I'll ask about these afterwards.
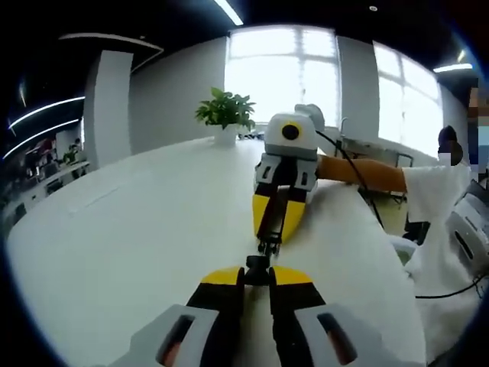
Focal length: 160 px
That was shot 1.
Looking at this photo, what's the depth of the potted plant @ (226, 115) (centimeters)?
Roughly 85.2 centimetres from the viewpoint.

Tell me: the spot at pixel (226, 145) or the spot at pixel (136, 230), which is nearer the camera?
The spot at pixel (136, 230) is nearer.

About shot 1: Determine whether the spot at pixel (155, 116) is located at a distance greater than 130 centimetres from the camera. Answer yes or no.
yes

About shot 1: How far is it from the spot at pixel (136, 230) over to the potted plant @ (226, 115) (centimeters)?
That's roughly 83.5 centimetres.

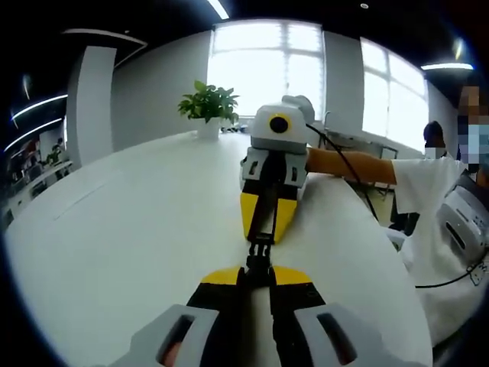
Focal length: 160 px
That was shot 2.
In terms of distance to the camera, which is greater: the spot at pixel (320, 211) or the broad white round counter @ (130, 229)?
It would be the spot at pixel (320, 211).

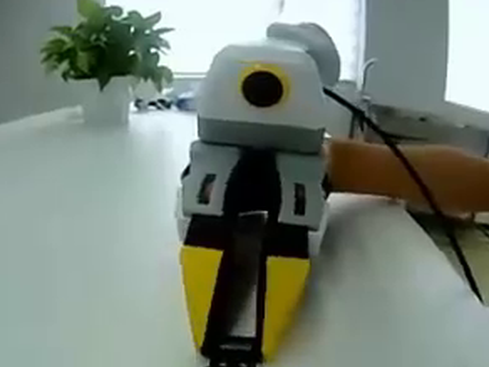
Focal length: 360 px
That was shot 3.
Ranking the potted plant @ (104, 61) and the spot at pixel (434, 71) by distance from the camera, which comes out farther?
I think the spot at pixel (434, 71).

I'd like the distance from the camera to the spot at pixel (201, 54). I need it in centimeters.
Roughly 226.2 centimetres.

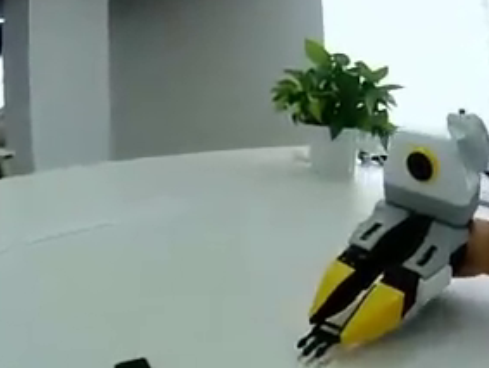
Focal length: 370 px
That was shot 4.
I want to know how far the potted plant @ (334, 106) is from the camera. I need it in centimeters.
94.8 centimetres from the camera.

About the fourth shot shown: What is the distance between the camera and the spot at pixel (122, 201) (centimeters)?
Depth: 59.3 centimetres.

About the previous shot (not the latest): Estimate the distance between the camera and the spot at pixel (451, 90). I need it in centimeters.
Roughly 220.0 centimetres from the viewpoint.

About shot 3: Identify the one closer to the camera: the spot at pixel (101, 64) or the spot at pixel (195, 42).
The spot at pixel (101, 64) is nearer the lens.

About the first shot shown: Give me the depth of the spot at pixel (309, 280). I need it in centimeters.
Estimated at 8.0 centimetres.

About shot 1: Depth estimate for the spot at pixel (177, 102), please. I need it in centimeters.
Close to 229.7 centimetres.

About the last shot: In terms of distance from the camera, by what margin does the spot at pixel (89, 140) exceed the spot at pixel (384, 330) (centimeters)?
By about 252.4 centimetres.

